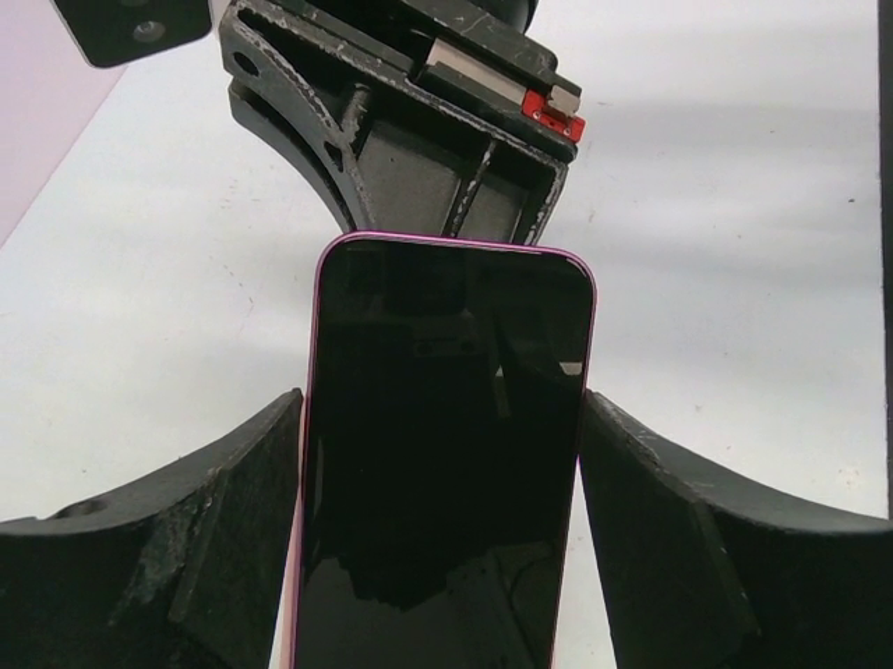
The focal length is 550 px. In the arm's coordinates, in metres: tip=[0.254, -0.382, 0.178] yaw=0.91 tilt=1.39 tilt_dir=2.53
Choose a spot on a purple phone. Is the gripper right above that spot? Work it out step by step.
Purple phone: pixel (444, 474)
Where the gripper would land: (444, 403)
Error right in the picture: about 0.002 m
Error up in the picture: about -0.021 m
Picture right, in the arm's axes = (cos(yaw), sin(yaw)) = (cos(0.91), sin(0.91)) = (0.614, 0.790)
Picture up, in the arm's axes = (-sin(yaw), cos(yaw)) = (-0.790, 0.614)
Move = error right * picture right + error up * picture up = 0.002 * (0.614, 0.790) + (-0.021) * (-0.790, 0.614) = (0.018, -0.011) m
Goal = tip + move = (0.254, -0.382) + (0.018, -0.011) = (0.272, -0.393) m
Length of the move = sqrt(0.018^2 + (-0.011)^2) = 0.021 m
Lined up (within 0.02 m)? 0.021 >= 0.02, so no
